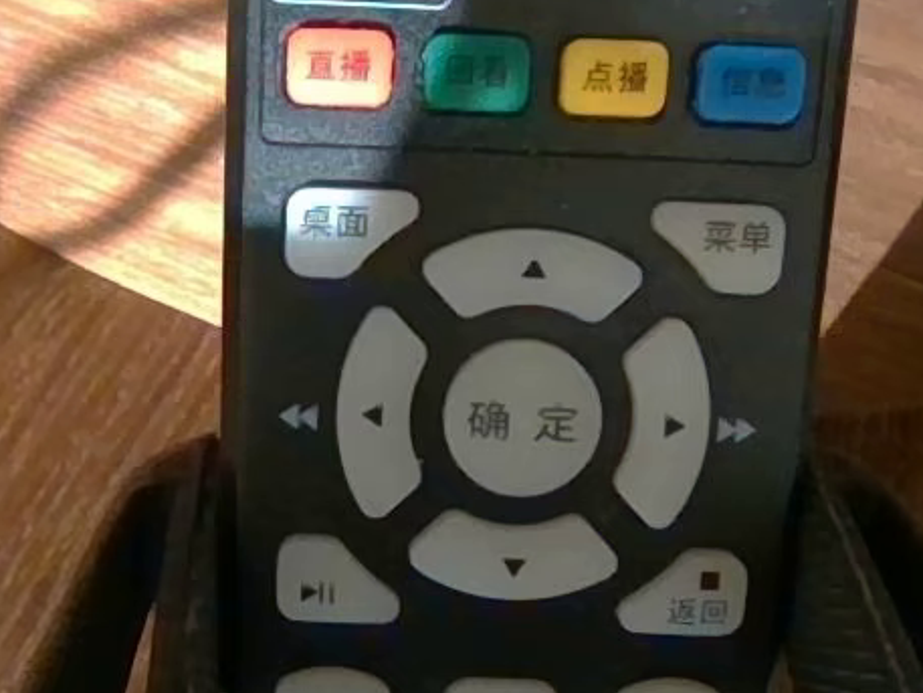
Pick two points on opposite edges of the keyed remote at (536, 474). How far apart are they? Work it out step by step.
Physical size ≈ 4.6 cm
Endpoints: (223, 459), (802, 488)
Apparent size = √((802 − 223)² + (488 − 459)²) = 580 px
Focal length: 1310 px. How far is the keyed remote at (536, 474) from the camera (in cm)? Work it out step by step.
Distance = focal length × physical size ÷ apparent size = 1310 × 4.6 ÷ 580 = 10.4 cm
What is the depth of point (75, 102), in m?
0.216
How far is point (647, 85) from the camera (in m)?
0.097
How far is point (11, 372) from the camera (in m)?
0.225
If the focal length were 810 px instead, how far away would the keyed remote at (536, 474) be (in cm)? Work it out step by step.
Distance = focal length × physical size ÷ apparent size = 810 × 4.6 ÷ 580 = 6.4 cm
